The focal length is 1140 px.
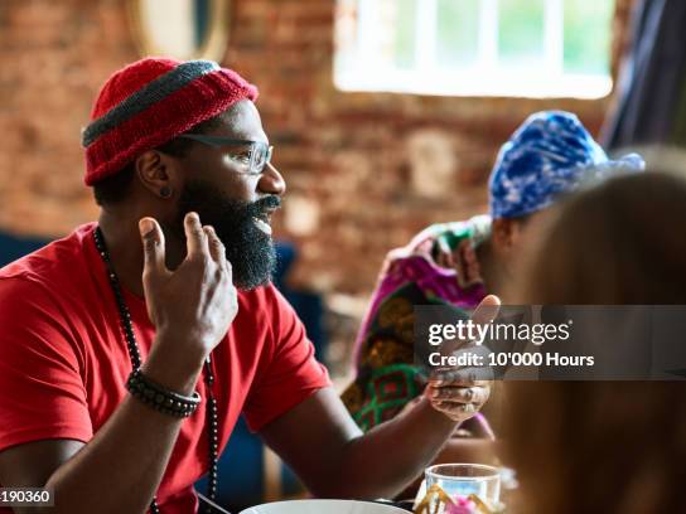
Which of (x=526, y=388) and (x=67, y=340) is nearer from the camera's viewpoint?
(x=526, y=388)

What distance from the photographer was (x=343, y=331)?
4.79 meters

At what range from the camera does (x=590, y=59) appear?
449 cm

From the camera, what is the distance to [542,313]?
88 centimetres

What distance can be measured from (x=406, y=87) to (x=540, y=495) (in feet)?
13.2

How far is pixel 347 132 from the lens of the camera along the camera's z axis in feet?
15.9

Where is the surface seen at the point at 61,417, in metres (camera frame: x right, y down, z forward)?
(-0.37, 0.21, 1.51)

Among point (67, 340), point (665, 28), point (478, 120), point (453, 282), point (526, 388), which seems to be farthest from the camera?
point (478, 120)

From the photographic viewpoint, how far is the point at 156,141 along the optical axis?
1.76 meters

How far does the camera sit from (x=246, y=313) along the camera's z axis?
1.93 metres

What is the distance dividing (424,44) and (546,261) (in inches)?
159

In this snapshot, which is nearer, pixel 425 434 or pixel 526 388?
pixel 526 388

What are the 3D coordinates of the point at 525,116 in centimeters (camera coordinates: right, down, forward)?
(72, -55, 448)

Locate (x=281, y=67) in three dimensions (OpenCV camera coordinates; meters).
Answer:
(-0.27, -0.82, 4.94)

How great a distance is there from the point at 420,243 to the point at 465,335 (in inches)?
32.2

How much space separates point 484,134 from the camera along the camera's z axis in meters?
4.57

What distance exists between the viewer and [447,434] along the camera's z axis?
1.80 metres

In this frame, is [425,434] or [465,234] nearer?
[425,434]

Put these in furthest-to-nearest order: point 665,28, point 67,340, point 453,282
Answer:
point 665,28, point 453,282, point 67,340

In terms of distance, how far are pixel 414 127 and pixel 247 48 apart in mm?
861

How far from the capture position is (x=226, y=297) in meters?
1.51

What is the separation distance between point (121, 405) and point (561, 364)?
74cm

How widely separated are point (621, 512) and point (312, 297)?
3.07 metres
